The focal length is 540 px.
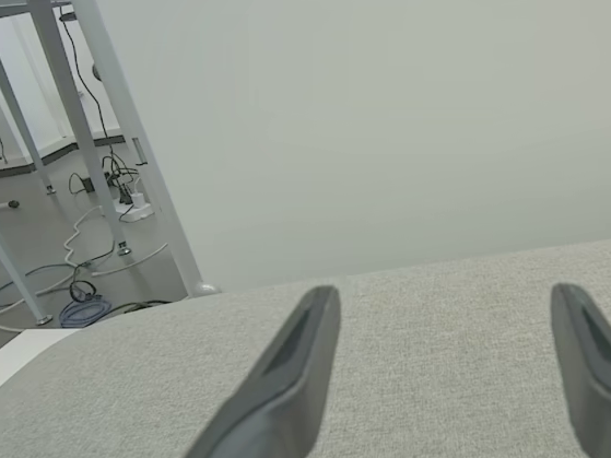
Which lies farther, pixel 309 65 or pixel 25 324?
pixel 25 324

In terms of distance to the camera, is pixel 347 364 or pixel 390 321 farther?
pixel 390 321

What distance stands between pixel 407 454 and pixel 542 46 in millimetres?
486

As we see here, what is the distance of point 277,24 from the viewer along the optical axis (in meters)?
0.622

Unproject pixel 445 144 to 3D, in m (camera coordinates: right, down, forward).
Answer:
(0.169, -0.104, 0.634)

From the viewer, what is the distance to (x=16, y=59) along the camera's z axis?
2.651 metres

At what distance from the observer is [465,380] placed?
0.293m

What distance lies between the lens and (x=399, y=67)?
60.8cm

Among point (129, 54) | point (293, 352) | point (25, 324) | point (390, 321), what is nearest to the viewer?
point (293, 352)

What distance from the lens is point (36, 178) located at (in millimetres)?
2788

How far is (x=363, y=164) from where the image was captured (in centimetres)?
67.0

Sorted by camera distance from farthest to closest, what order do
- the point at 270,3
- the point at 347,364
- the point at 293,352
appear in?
1. the point at 270,3
2. the point at 347,364
3. the point at 293,352

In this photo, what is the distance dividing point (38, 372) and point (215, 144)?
337mm

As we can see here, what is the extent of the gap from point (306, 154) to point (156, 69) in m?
0.195

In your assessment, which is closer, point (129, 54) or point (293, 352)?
point (293, 352)

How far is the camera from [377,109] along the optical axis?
0.636 metres

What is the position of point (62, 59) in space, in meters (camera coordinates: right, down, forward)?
(-0.589, -0.419, 1.492)

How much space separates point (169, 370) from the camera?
1.323 ft

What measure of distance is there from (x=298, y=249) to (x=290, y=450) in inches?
26.28

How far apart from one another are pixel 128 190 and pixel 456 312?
1913 millimetres

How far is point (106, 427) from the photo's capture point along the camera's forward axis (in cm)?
36.0

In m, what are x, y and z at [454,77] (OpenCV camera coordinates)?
(0.169, -0.175, 0.597)

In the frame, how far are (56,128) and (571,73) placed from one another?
2806 mm
